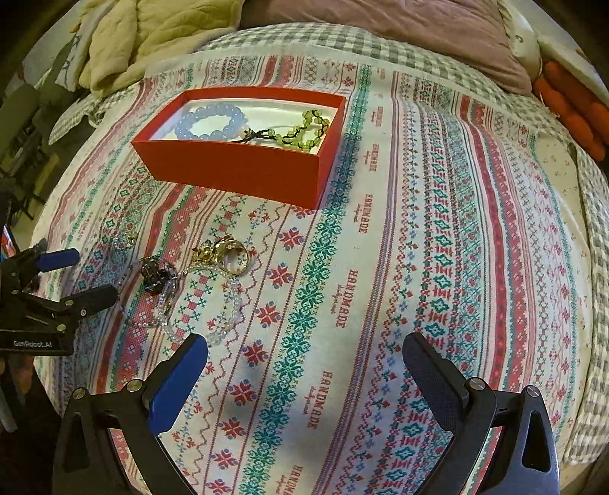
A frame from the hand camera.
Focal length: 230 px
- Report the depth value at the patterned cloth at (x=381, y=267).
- 158 mm
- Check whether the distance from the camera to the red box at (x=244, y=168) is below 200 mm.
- yes
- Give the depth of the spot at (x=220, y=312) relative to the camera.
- 152 mm
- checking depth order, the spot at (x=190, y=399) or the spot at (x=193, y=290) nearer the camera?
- the spot at (x=190, y=399)
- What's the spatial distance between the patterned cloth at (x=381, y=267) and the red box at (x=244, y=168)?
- 121 mm
